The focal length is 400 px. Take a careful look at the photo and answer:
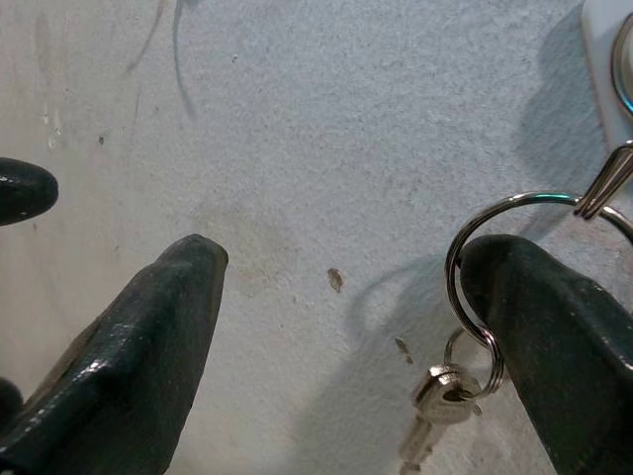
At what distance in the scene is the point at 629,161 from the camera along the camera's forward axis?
8.5 cm

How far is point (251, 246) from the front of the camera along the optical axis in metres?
0.183

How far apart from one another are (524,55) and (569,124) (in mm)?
21

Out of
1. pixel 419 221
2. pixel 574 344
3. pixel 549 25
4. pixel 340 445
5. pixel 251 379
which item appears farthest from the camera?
pixel 251 379

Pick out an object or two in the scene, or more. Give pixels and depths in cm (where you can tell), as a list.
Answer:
- small key [435, 389]: 11.6 cm
- small metal hook [605, 180]: 8.7 cm
- silver key ring [514, 200]

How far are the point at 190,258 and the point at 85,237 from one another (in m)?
0.290

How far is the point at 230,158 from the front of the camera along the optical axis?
0.184 metres

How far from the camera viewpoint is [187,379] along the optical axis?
7.5 cm

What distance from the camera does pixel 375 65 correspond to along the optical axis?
127mm

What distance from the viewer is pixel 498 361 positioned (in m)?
0.104

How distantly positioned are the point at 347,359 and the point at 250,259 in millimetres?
65

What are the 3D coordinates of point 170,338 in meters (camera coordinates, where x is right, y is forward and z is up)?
(-0.024, 0.066, -0.017)

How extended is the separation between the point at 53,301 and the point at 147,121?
0.275m

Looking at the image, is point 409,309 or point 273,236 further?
point 273,236

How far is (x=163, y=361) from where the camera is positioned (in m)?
0.064

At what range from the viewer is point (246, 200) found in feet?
0.593

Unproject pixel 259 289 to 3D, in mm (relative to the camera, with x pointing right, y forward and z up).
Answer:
(-26, 184, -25)

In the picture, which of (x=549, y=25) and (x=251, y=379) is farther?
(x=251, y=379)
